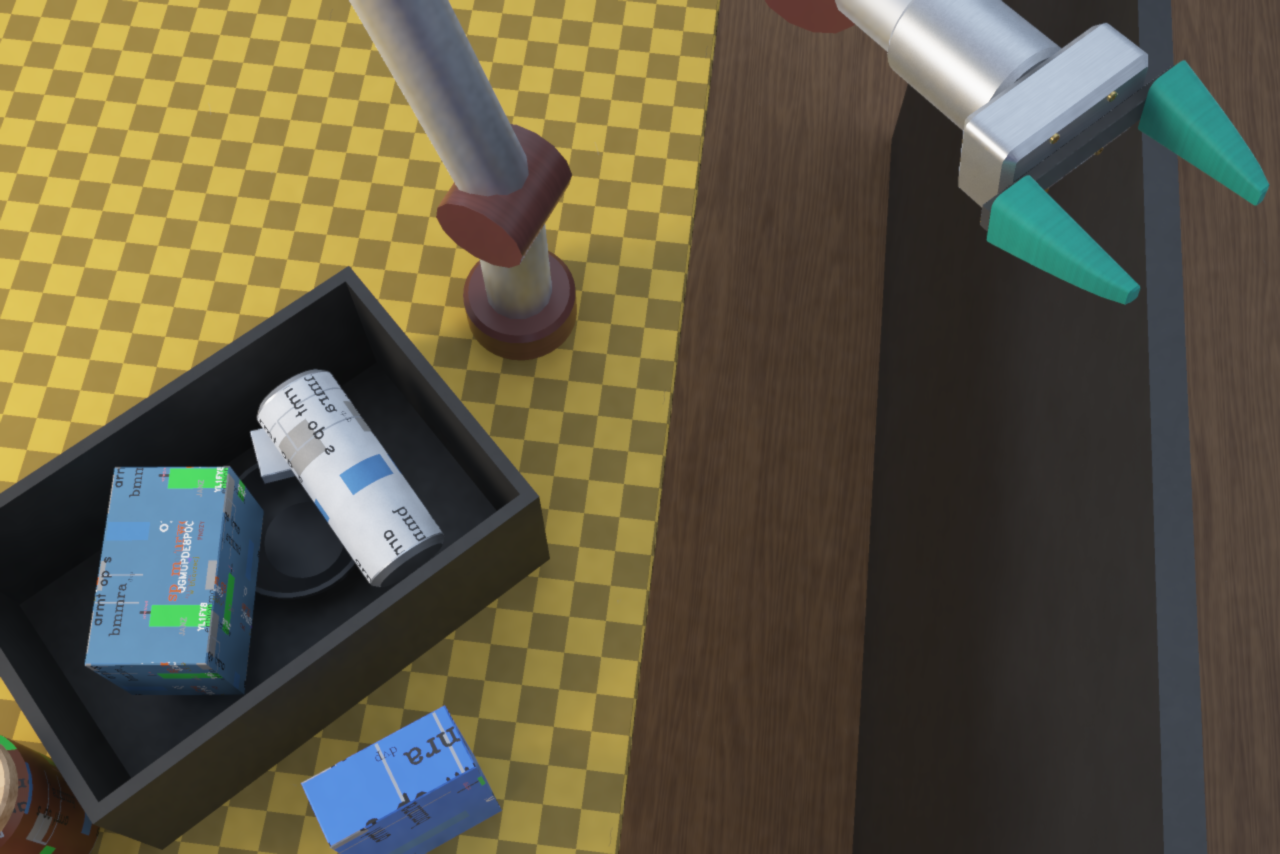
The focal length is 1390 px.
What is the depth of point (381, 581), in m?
0.831
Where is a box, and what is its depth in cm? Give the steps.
Position in the image: (403, 791)
Endpoints: (326, 838), (474, 758)
Span in the image = sqrt((474 - 326)**2 + (838 - 758)**2) = 168 px
Actual span ~ 8.4 cm
Depth = focal length * actual span / span in the image = 1390 * 8.4 / 168 = 69.5 cm
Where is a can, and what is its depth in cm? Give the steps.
Position in the image: (350, 477)
Endpoints: (284, 382), (414, 570)
Span in the image = sqrt((414 - 284)**2 + (570 - 382)**2) = 229 px
Actual span ~ 13.9 cm
Depth = focal length * actual span / span in the image = 1390 * 13.9 / 229 = 84.4 cm
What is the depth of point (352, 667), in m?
0.830
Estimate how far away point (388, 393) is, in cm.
97.4
